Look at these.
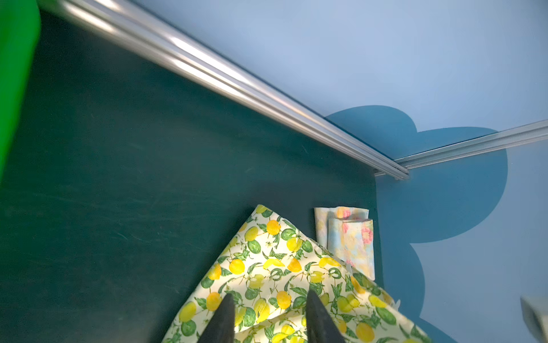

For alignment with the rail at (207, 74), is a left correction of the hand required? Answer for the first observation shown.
yes
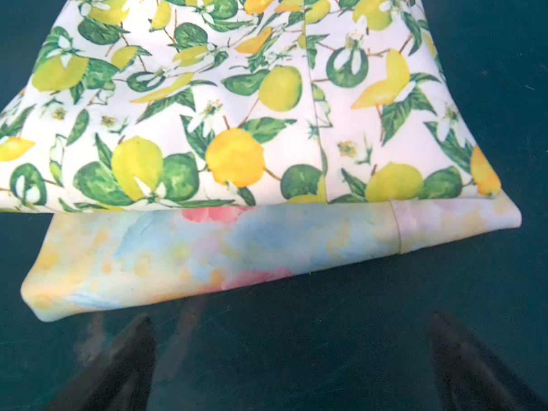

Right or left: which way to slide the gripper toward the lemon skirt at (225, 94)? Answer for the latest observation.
left
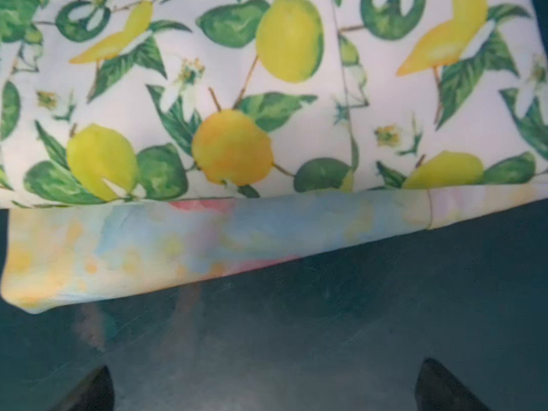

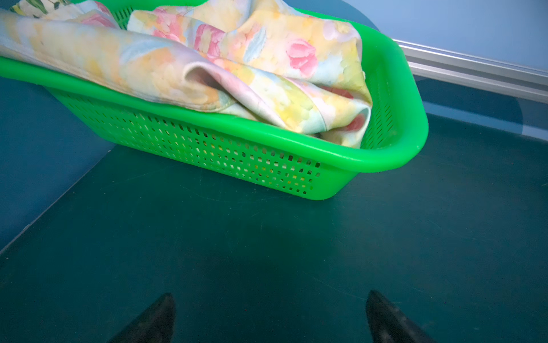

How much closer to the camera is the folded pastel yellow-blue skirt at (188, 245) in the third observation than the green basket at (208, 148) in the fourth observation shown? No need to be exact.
4cm
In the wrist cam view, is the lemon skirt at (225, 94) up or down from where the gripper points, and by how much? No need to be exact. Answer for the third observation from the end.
5cm up
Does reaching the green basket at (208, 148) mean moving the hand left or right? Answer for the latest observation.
left
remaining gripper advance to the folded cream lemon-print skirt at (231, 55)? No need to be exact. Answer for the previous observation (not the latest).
about 6cm
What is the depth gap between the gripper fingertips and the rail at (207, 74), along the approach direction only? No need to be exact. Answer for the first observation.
about 23cm
